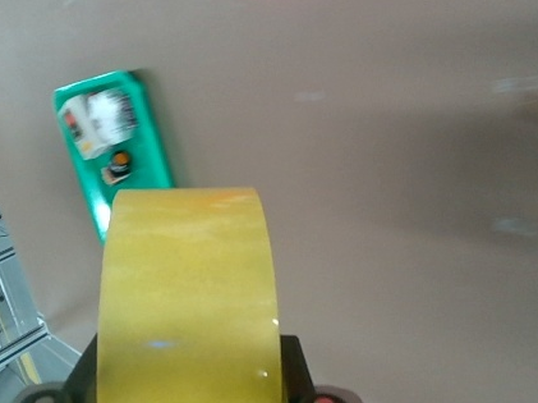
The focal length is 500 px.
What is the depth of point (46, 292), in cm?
142.9
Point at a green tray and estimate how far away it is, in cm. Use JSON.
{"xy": [148, 163], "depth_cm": 79.9}
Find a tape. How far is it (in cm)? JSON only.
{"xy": [188, 351], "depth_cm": 13.4}
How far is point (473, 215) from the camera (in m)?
0.47
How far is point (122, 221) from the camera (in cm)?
15.3
